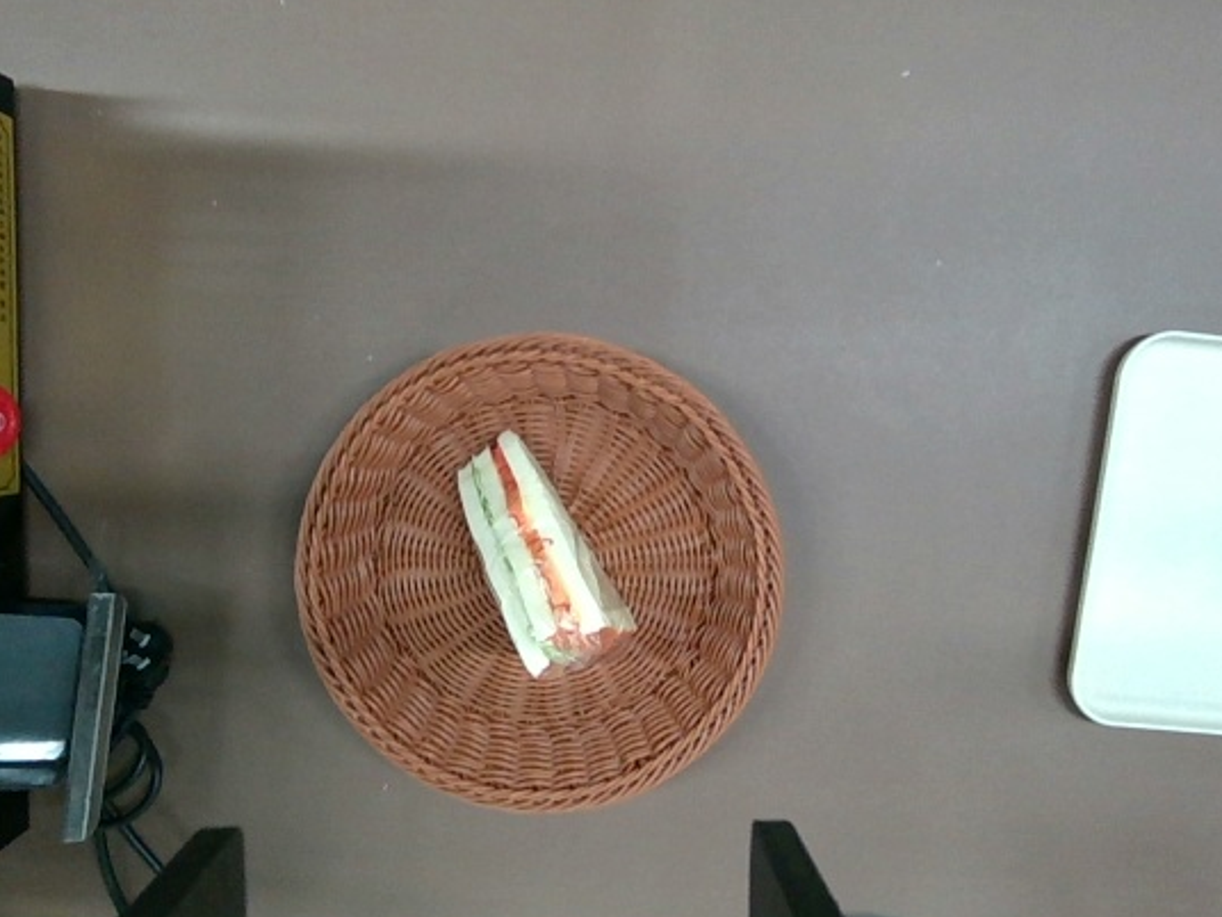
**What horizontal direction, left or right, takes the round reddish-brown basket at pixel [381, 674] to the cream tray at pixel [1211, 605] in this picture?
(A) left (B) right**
(B)

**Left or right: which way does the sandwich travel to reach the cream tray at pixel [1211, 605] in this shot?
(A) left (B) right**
(B)

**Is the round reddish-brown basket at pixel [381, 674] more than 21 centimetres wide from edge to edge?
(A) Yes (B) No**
(A)

